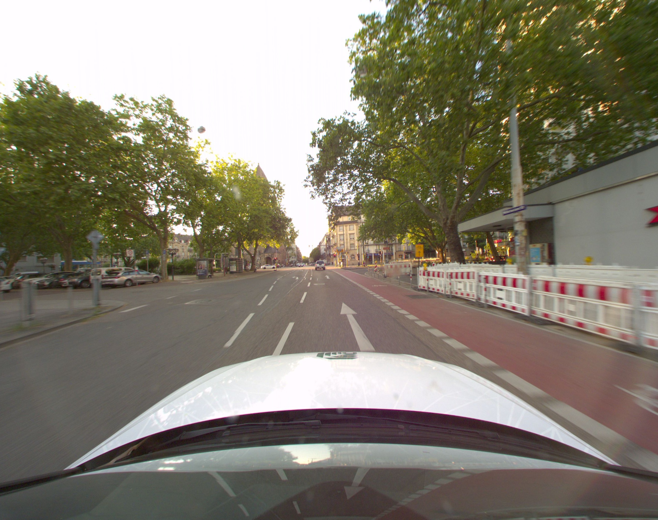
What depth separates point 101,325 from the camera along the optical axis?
21.5ft

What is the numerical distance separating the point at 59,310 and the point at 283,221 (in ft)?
128

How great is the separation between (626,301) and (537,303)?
1.93 meters

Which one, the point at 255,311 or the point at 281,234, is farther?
the point at 281,234

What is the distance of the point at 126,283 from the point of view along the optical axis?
21234 mm

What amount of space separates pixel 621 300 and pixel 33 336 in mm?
12022

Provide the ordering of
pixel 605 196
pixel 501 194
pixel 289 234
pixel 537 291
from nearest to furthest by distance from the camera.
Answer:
pixel 537 291
pixel 605 196
pixel 501 194
pixel 289 234

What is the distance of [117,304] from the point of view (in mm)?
9974

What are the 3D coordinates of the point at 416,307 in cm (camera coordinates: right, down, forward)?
(262, 152, 778)

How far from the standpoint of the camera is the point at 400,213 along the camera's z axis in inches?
1022

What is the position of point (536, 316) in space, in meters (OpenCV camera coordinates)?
(4.81, 1.35, 5.84)

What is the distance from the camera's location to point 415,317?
21.5 ft

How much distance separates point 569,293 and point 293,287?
1152 centimetres

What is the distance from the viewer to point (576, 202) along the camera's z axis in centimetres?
951

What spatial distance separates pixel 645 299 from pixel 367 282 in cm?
1363

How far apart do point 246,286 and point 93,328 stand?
9690 mm

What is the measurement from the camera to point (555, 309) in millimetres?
5457

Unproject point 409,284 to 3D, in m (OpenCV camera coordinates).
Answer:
(4.63, 1.57, 15.08)

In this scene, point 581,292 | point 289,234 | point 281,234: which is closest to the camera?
point 581,292

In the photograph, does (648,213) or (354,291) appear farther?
(354,291)

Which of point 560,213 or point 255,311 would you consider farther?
point 560,213

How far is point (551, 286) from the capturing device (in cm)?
550

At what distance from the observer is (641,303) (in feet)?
12.6
